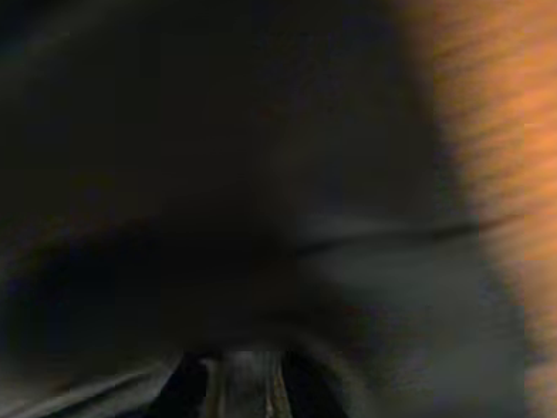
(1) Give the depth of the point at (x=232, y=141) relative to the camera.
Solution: 3.2 inches
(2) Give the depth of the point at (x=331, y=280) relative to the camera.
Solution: 3.7 inches
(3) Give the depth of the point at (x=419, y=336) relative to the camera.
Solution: 4.0 inches
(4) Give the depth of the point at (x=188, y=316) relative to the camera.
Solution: 3.7 inches
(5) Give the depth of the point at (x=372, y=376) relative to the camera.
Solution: 4.1 inches
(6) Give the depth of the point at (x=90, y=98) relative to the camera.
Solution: 3.0 inches
